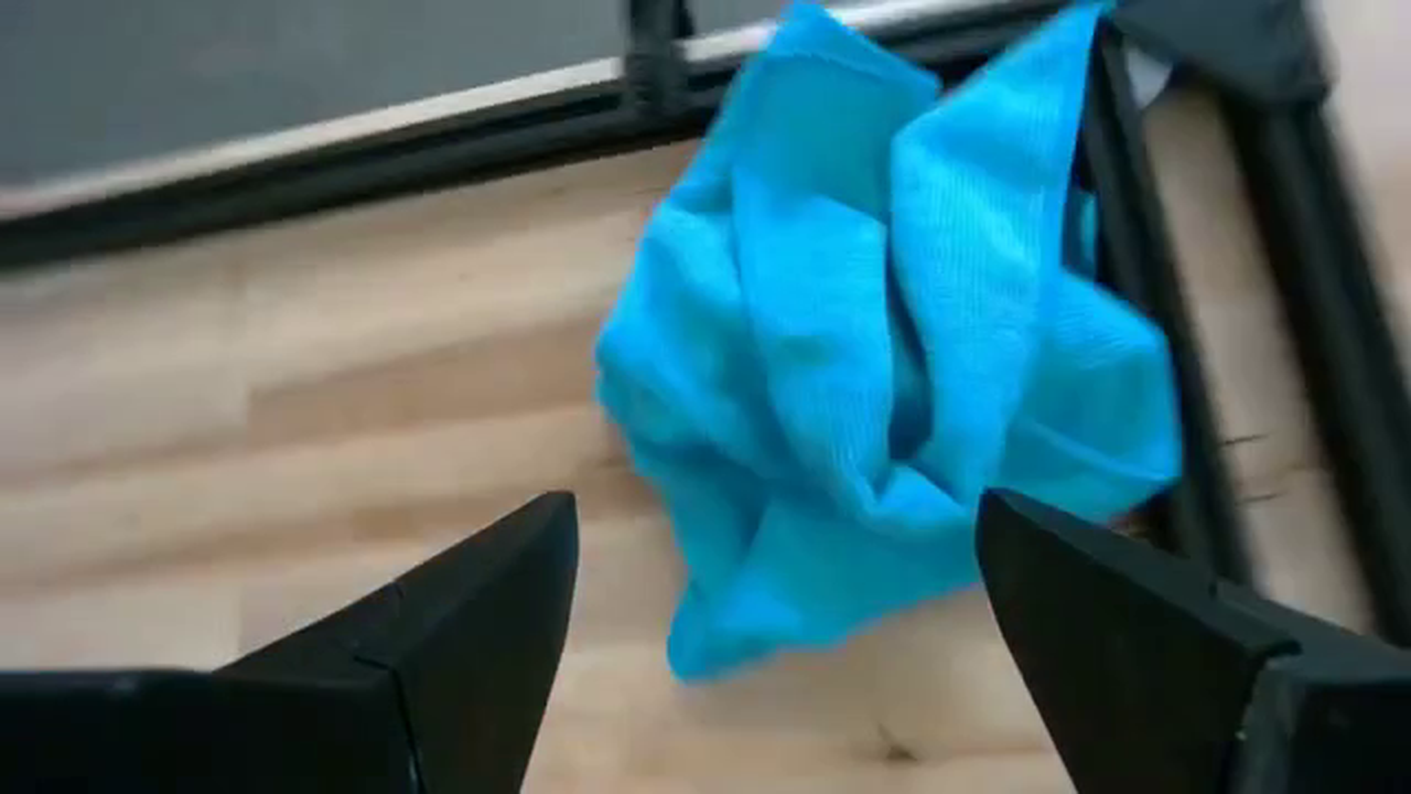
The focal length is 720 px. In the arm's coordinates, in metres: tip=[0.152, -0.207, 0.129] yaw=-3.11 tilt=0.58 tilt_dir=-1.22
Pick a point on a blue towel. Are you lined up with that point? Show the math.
Blue towel: at (869, 365)
Where the gripper would land: (826, 528)
Error right in the image ≈ 0.015 m
Error up in the image ≈ 0.048 m
Image right, in the arm's axes = (cos(yaw), sin(yaw)) = (cos(-3.11), sin(-3.11)) = (-1.000, -0.032)
Image up, in the arm's axes = (-sin(yaw), cos(yaw)) = (0.032, -1.000)
Move = error right · image right + error up · image up = 0.015 · (-1.000, -0.032) + 0.048 · (0.032, -1.000) = (-0.013, -0.048) m
Goal = tip + move = (0.152, -0.207) + (-0.013, -0.048) = (0.139, -0.255) m
Distance to move = √((-0.013)² + (-0.048)²) = 0.050 m
Lined up (within 0.02 m)? 0.050 ≥ 0.02, so no
